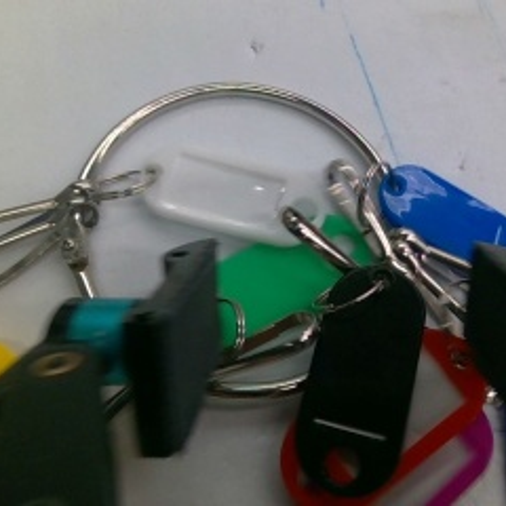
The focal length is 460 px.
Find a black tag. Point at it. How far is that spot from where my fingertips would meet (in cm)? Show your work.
Where the fingertips would meet: at (338, 283), depth ≈ 11.4 cm
Black tag: at (359, 370), depth ≈ 9.4 cm
Forward = object depth - fingertip depth = 9.4 - 11.4 = -2.0 cm
Right of the fingertips ≈ 0.3 cm
Down from the fingertips ≈ 1.7 cm
Distance = √(forward² + right² + down²) = √((-2.0)² + 0.3² + 1.7²) = 2.6 cm
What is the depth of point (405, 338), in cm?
9.5
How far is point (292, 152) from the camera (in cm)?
13.1
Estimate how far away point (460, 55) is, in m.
0.15
